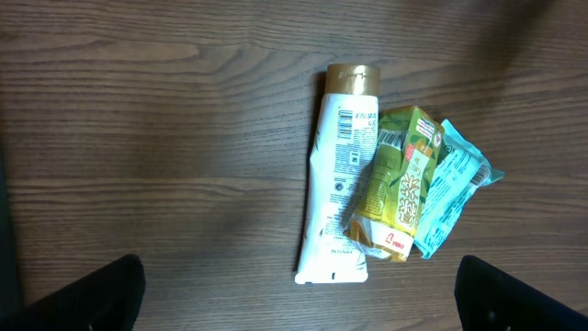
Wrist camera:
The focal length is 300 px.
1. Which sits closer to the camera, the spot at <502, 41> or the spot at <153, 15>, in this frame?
the spot at <153, 15>
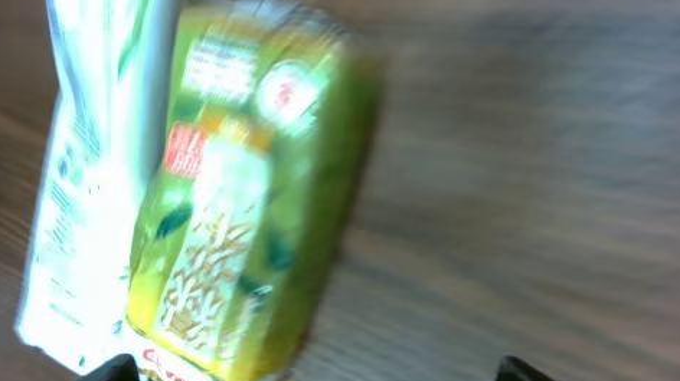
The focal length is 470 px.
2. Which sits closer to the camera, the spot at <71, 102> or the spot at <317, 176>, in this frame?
the spot at <317, 176>
